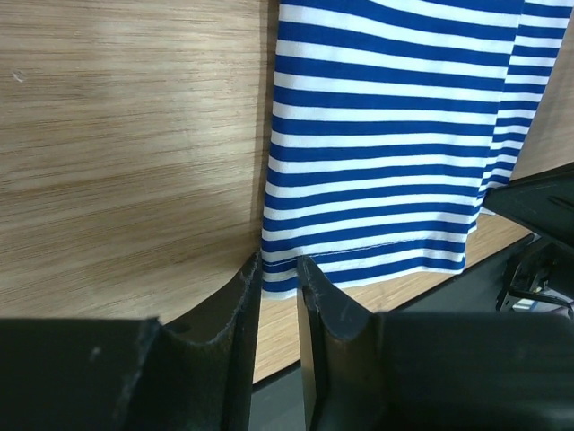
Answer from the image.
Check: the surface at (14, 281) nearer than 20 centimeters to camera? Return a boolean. True
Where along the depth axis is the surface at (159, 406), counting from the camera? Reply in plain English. Depth: 3.3 centimeters.
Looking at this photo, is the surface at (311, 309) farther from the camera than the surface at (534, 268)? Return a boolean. False
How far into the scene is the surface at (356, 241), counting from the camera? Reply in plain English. Roughly 17.0 centimeters.
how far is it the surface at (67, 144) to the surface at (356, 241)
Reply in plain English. approx 12.4 centimeters
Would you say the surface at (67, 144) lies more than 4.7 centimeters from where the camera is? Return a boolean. True
